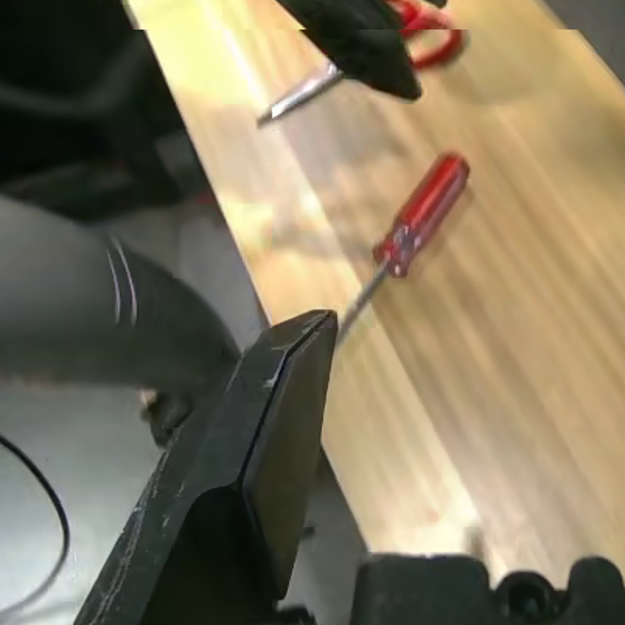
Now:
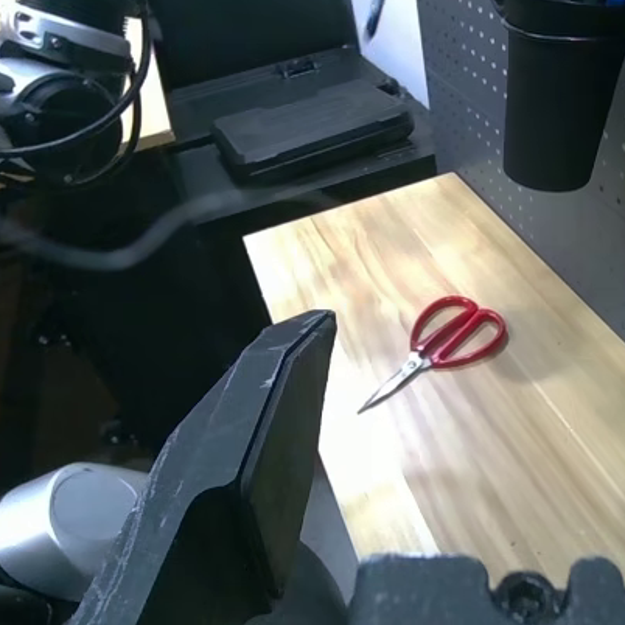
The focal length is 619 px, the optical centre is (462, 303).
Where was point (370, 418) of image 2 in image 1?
[272, 133]
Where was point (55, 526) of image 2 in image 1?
out of view
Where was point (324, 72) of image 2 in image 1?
out of view
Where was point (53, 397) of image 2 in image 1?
out of view
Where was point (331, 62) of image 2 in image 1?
out of view
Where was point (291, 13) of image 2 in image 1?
out of view
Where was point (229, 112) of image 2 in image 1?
out of view
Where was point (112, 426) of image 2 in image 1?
out of view
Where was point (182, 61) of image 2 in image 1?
out of view
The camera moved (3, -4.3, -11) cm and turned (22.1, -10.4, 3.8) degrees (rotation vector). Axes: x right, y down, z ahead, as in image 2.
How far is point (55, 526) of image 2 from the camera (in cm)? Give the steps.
Same point in image 1: out of view, so can't triangulate
Depth ≈ 40.0 cm
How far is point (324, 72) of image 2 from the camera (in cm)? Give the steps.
Same point in image 1: out of view, so can't triangulate
Depth ≈ 144.1 cm
